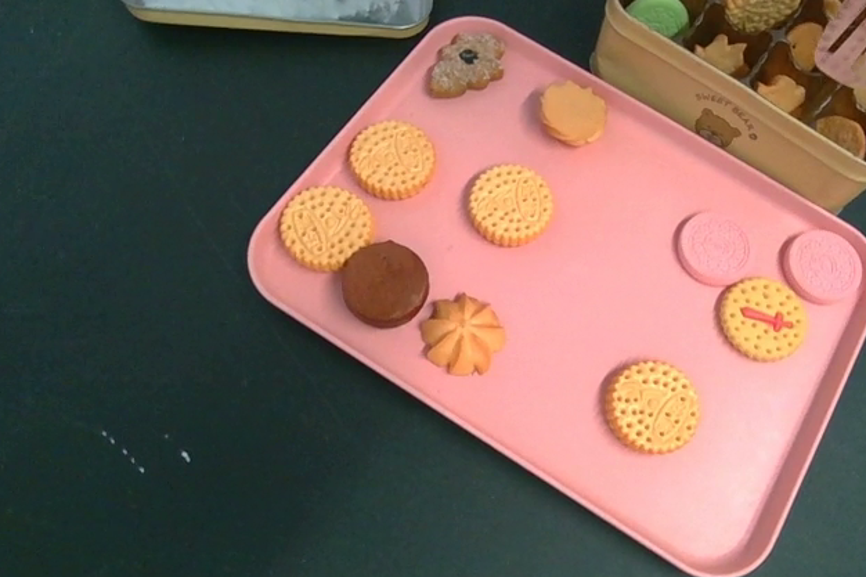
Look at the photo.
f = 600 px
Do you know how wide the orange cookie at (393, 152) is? Just about 4.6 centimeters.
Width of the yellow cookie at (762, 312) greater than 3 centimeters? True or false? true
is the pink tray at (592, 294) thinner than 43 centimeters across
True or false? true
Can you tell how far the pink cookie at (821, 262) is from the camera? Close to 34.3 centimeters.
